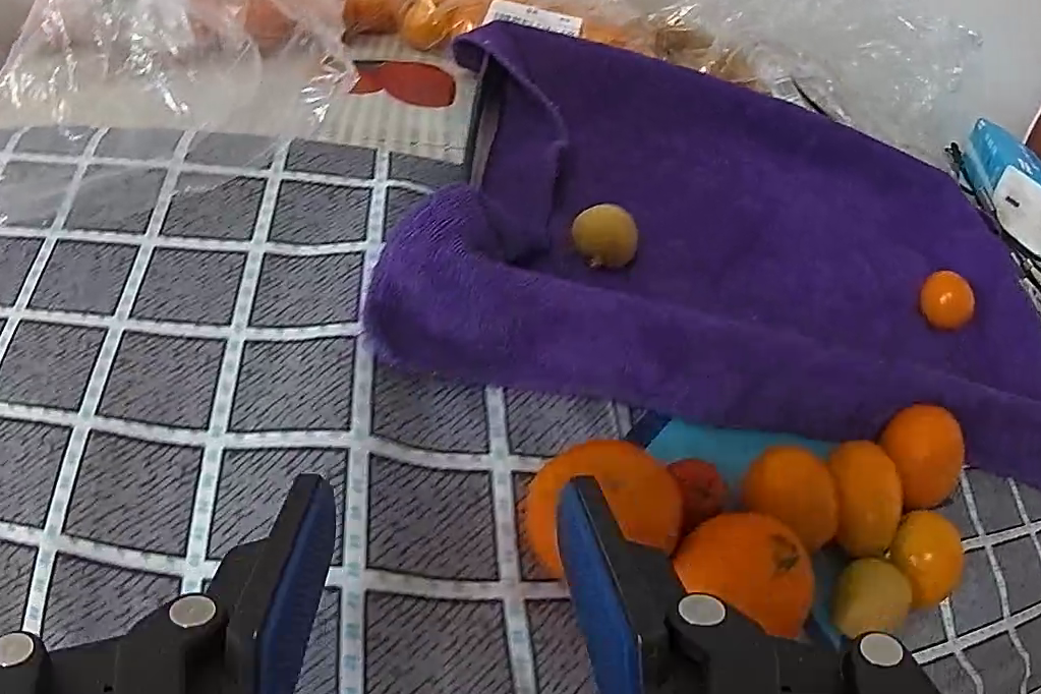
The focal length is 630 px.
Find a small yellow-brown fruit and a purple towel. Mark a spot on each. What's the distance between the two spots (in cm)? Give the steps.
Small yellow-brown fruit: at (605, 234), depth ~ 22.4 cm
Purple towel: at (792, 238), depth ~ 27.6 cm
Gap in the image plane ~ 11.4 cm
Depth gap = 27.6 - 22.4 = 5.2 cm
Total distance = sqrt(gap in the image plane**2 + depth gap**2) = sqrt(11.4**2 + 5.2**2) = 12.5 cm
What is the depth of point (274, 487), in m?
0.16
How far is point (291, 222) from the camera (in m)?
0.23
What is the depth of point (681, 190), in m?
0.28
